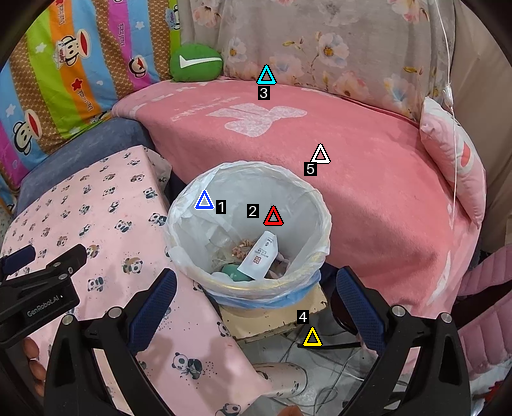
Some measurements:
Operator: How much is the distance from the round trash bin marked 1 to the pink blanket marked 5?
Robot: ~25.0 cm
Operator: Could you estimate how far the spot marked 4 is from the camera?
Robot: ~79.3 cm
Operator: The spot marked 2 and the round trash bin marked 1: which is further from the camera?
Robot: the spot marked 2
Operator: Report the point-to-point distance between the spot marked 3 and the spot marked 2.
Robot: ~91.9 cm
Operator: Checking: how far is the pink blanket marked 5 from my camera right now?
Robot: ~38.7 cm
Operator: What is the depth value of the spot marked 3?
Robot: ~90.7 cm
